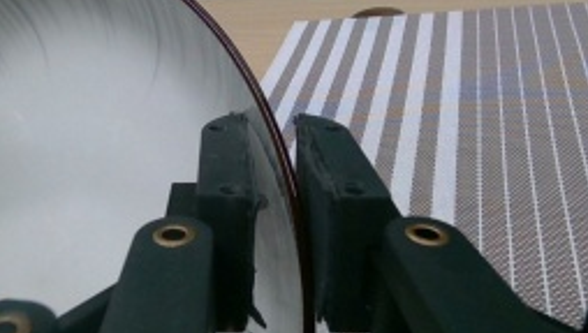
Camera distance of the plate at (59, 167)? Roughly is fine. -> 16 cm
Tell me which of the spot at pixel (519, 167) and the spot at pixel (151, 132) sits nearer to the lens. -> The spot at pixel (151, 132)
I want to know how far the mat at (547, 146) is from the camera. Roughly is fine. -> 30 cm
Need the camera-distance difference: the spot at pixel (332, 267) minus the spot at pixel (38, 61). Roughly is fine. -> -7 cm
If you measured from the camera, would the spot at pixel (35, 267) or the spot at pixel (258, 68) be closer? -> The spot at pixel (35, 267)
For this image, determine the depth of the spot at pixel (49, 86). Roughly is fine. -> 15 cm
